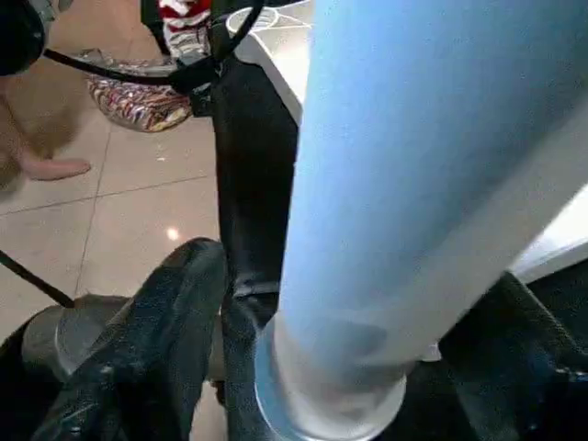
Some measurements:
Say the depth of the spot at pixel (161,93). -> 1.426 metres
Say the depth of the spot at pixel (377,298). -> 0.063 metres
Say the depth of the spot at pixel (539,357). -> 0.059 metres
Say the depth of the spot at pixel (237,264). -> 0.244 metres
Say the depth of the spot at pixel (495,408). -> 0.068 metres
